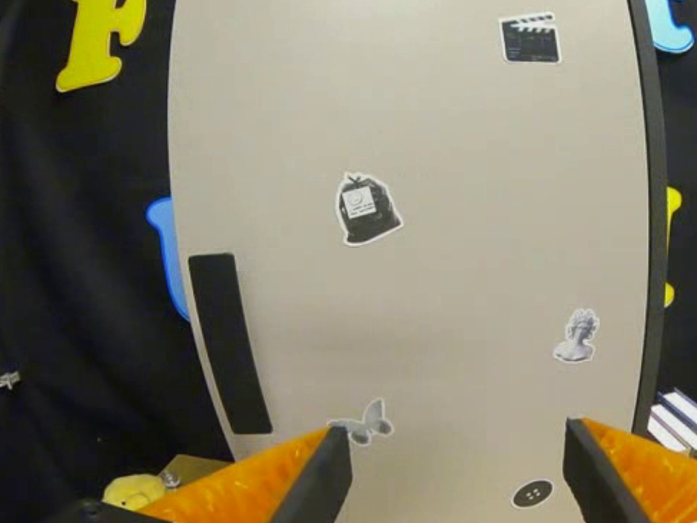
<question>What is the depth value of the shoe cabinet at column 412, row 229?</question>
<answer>11.0 inches</answer>
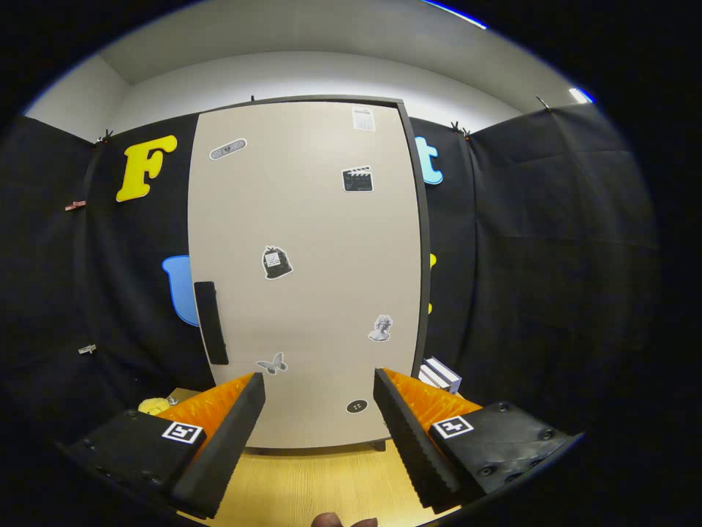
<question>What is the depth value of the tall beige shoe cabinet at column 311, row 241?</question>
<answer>11.7 inches</answer>
